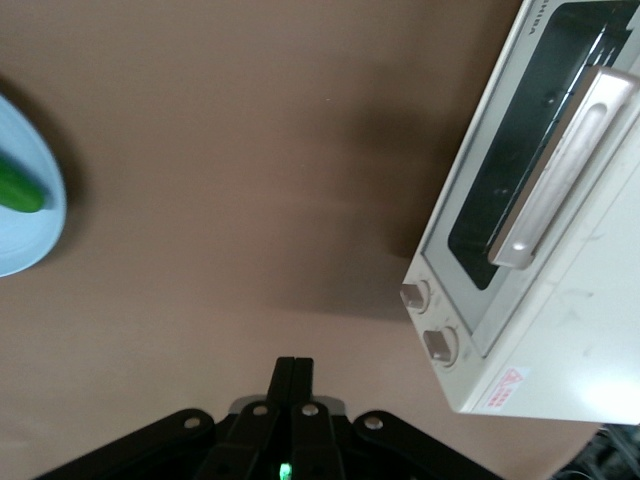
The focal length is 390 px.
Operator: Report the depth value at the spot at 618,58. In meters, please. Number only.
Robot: 0.235
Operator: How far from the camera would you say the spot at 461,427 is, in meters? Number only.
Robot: 0.717
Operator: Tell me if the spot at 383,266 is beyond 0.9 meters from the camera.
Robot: No.
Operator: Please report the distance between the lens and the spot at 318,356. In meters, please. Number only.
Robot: 0.565
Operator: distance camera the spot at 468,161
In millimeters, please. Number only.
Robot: 389
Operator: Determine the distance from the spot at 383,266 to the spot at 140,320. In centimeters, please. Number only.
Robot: 31.8
